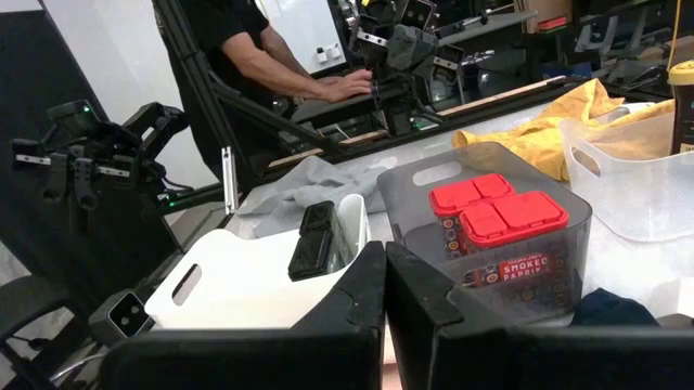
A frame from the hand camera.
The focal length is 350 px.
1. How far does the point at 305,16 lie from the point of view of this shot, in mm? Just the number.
2584
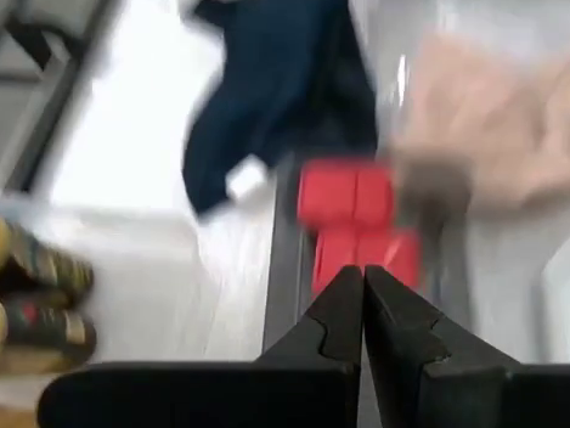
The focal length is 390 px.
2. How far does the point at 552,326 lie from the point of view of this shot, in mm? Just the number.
283
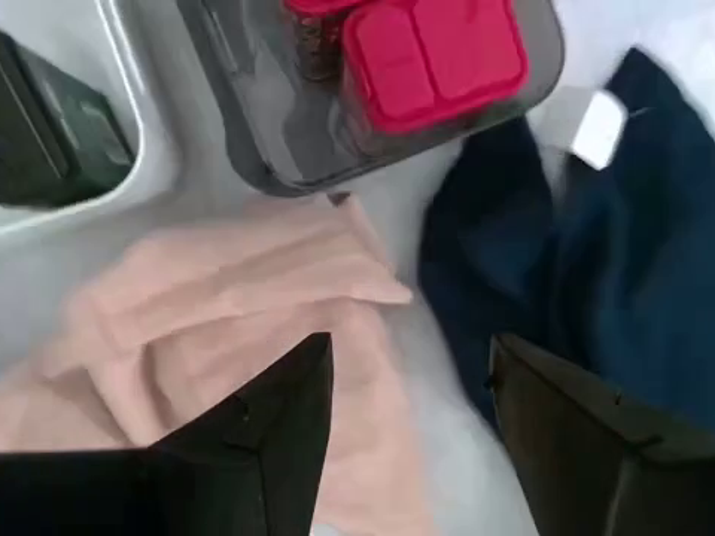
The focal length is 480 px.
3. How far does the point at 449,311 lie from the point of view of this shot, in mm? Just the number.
264
